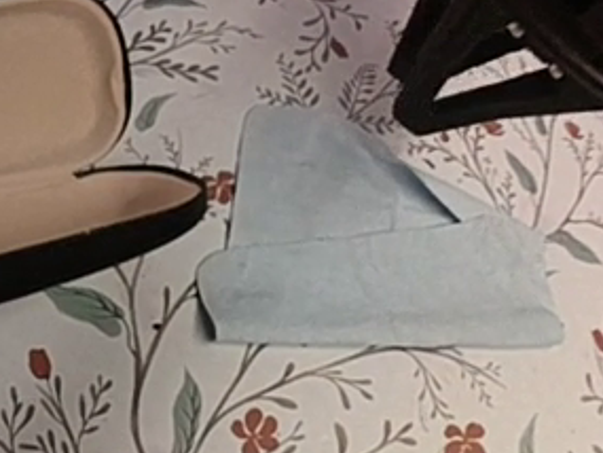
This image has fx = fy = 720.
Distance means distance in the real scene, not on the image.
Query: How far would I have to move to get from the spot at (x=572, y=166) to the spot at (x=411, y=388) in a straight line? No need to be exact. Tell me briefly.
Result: roughly 16 cm
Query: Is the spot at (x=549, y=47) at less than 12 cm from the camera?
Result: nope
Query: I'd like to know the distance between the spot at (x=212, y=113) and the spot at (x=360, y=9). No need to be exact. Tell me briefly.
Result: ~11 cm
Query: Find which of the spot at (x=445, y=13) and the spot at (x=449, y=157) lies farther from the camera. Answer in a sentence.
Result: The spot at (x=449, y=157) is farther.
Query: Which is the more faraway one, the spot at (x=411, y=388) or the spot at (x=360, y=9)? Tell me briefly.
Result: Farther: the spot at (x=360, y=9)
